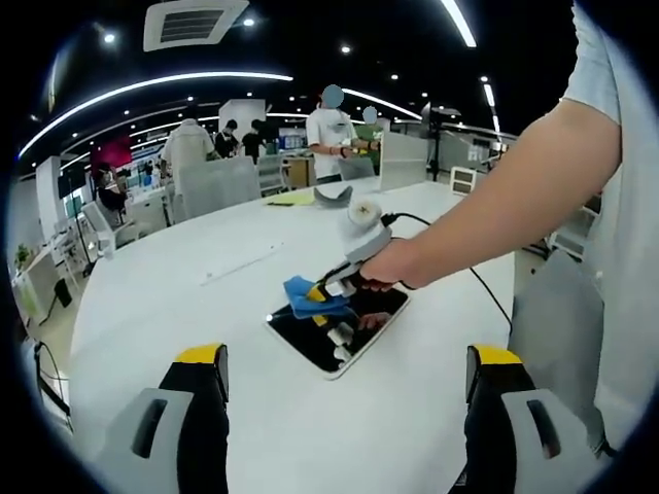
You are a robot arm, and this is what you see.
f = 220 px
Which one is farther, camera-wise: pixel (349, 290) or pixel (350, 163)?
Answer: Probably pixel (350, 163).
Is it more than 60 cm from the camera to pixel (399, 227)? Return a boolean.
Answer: true
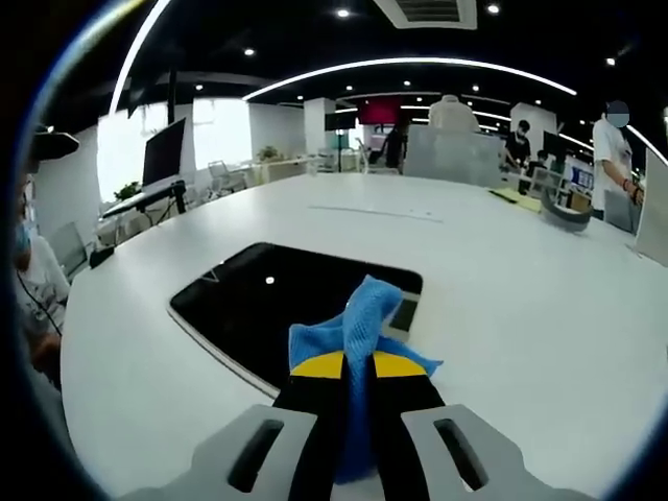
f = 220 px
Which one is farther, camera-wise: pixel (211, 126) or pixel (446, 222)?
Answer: Probably pixel (211, 126).
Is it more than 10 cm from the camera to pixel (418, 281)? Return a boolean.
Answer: true
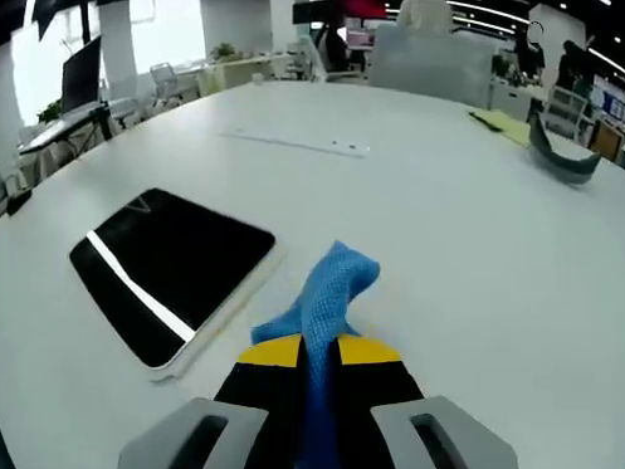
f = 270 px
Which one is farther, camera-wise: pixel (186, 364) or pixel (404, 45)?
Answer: Probably pixel (404, 45).
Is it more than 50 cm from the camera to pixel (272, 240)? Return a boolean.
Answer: false
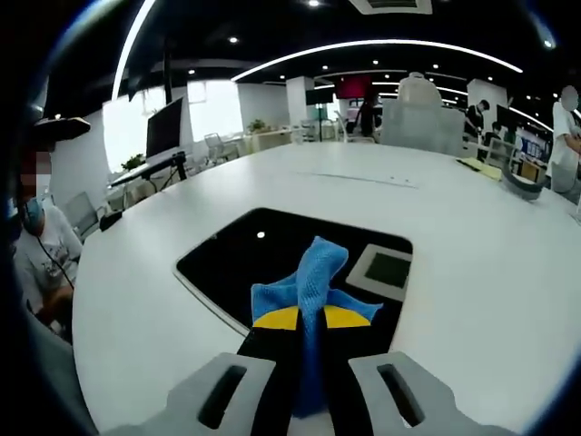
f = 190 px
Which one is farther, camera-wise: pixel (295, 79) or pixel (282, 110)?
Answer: Probably pixel (282, 110).
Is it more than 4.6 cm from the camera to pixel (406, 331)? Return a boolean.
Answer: true
